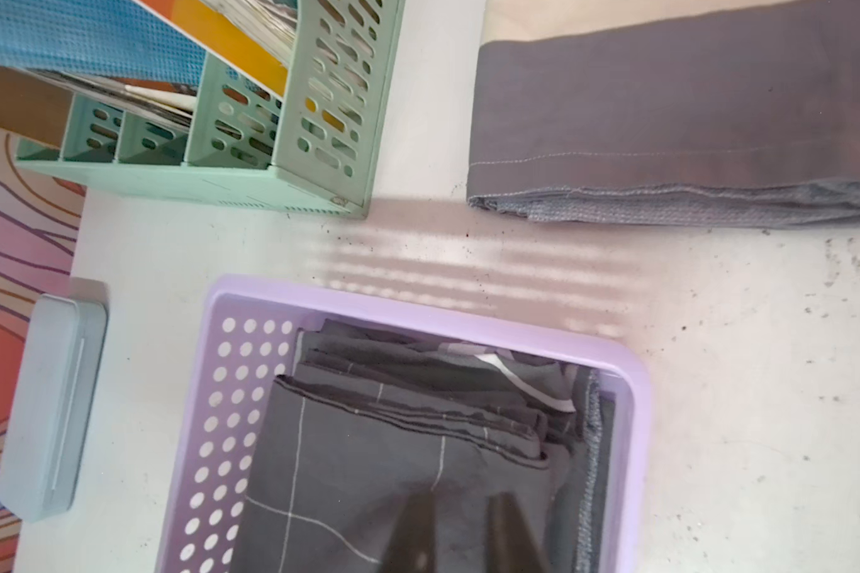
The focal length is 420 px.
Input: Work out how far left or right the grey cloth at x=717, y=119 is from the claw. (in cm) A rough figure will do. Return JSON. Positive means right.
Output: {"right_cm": 12}
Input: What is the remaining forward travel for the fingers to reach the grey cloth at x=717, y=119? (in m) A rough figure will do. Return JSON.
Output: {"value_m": 0.17}
